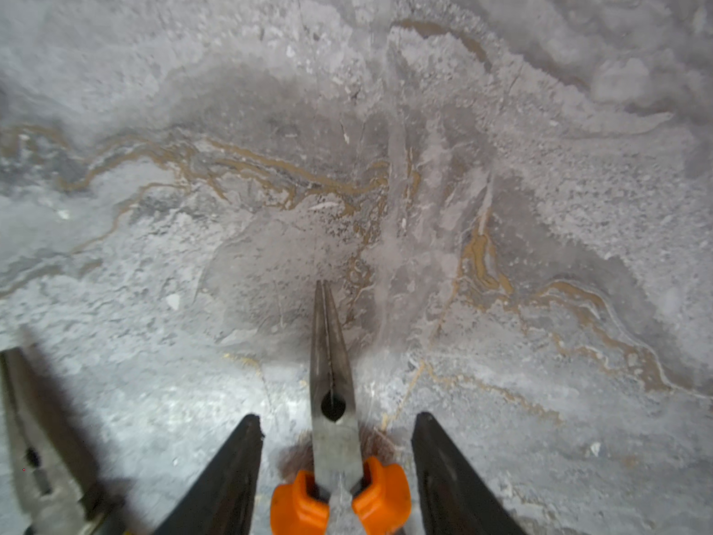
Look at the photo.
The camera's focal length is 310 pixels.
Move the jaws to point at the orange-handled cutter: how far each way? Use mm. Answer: right by 14 mm / down by 41 mm
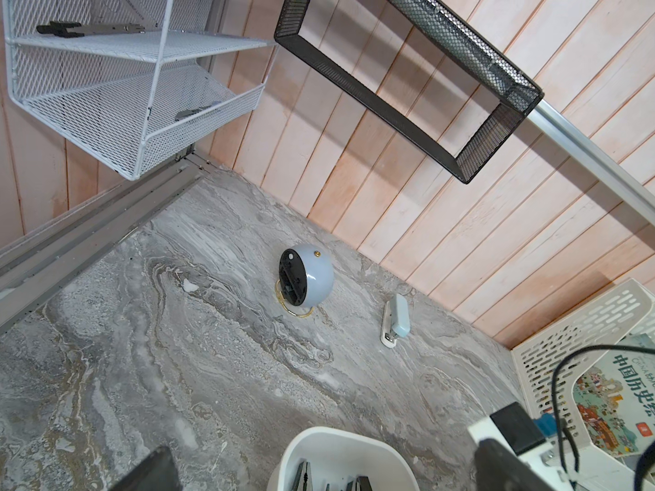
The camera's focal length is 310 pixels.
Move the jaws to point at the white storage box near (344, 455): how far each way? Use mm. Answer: right by 21 mm / down by 231 mm
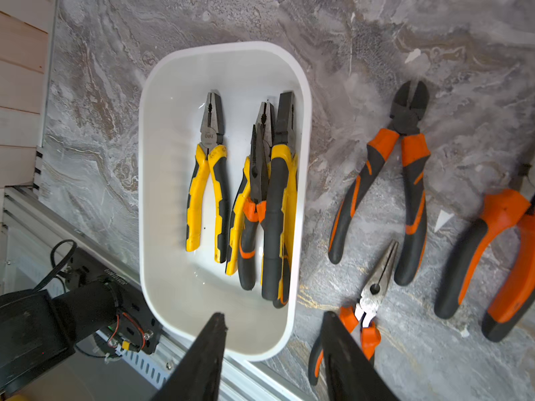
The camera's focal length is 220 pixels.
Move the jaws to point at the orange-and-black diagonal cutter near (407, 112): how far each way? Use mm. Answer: right by 106 mm / up by 65 mm
